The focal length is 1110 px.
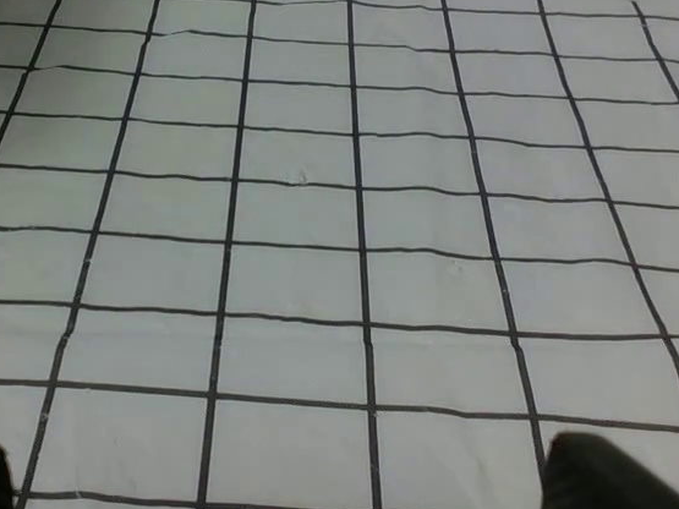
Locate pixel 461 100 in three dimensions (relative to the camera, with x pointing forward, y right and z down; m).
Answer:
(0.486, 0.053, -0.067)

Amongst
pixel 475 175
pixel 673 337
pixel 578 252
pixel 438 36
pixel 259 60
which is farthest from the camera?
pixel 438 36

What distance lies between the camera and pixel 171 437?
0.314 metres

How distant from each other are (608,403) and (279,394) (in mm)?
98

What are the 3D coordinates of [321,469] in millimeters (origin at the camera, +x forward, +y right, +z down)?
(310, -5, 60)

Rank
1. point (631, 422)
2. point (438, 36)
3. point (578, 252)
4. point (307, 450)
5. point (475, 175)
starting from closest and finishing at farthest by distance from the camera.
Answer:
point (307, 450) < point (631, 422) < point (578, 252) < point (475, 175) < point (438, 36)

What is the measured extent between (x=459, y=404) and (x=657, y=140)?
18.9 centimetres

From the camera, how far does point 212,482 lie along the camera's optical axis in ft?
0.991

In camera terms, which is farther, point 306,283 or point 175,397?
point 306,283

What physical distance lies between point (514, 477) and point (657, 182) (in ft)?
0.576

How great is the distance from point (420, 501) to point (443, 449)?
0.069 ft

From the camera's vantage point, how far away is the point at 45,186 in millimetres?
408

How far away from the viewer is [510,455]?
1.054 ft

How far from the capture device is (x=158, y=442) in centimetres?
31.2

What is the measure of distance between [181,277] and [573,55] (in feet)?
0.806

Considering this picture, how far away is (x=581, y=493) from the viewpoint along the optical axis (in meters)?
0.109

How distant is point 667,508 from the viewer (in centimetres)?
10.1

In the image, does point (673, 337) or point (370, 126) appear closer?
point (673, 337)

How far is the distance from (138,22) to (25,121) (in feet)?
0.337

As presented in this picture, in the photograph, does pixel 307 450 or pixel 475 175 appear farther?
pixel 475 175

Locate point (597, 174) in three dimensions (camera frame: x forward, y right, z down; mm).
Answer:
(447, 101, -32)

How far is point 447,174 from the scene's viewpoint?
1.439 ft

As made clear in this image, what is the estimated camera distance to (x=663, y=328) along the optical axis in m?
0.373
